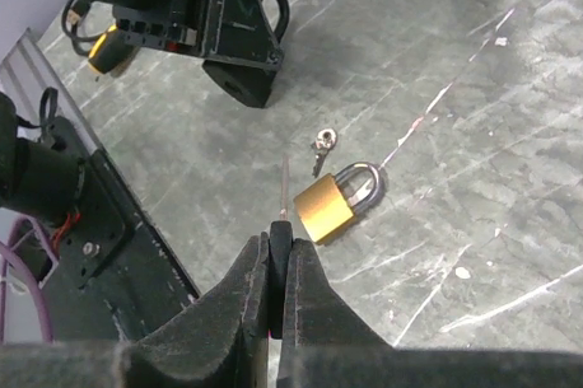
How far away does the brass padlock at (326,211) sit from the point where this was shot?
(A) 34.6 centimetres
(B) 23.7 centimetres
(A) 34.6 centimetres

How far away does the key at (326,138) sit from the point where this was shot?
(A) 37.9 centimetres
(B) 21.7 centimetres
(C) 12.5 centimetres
(A) 37.9 centimetres

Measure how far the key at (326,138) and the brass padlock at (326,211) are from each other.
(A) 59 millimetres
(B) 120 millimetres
(A) 59 millimetres

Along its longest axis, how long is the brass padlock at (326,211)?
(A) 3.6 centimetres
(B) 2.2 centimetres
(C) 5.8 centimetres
(C) 5.8 centimetres

